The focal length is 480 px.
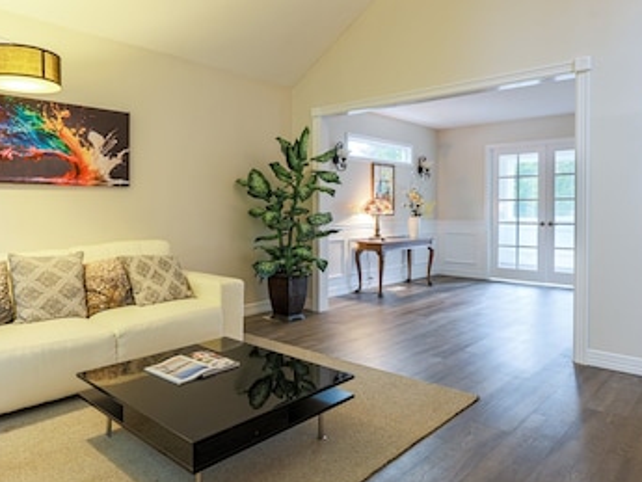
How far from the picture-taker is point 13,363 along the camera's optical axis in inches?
91.9

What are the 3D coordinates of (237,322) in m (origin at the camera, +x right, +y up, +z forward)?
(-0.68, -0.62, 3.67)

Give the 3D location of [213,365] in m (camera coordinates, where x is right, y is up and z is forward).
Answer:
(-0.57, -0.63, 2.41)

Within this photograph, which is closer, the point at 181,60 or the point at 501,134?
the point at 181,60

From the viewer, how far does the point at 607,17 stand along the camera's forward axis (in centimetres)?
360

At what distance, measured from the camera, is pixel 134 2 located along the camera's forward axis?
3.36 m

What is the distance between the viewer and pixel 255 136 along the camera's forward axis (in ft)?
16.3

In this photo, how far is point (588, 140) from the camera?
3.71 meters

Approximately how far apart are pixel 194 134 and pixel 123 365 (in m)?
2.58

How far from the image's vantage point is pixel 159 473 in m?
2.06

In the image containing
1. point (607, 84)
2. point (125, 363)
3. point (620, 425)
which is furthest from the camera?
point (607, 84)

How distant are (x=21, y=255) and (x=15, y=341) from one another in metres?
0.74

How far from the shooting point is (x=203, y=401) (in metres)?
2.05

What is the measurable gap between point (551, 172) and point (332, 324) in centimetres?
461

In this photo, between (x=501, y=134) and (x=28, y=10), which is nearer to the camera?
(x=28, y=10)

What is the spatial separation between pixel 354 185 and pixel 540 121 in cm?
307

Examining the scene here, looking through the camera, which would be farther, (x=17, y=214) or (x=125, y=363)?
(x=17, y=214)

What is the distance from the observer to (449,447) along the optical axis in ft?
8.17

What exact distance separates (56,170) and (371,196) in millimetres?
4539

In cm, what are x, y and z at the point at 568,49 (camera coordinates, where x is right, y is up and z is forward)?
(176, 142, 376)

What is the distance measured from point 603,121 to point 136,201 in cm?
358

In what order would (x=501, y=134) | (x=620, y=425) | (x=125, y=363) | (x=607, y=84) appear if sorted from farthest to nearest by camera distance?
(x=501, y=134), (x=607, y=84), (x=620, y=425), (x=125, y=363)

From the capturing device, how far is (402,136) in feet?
25.0
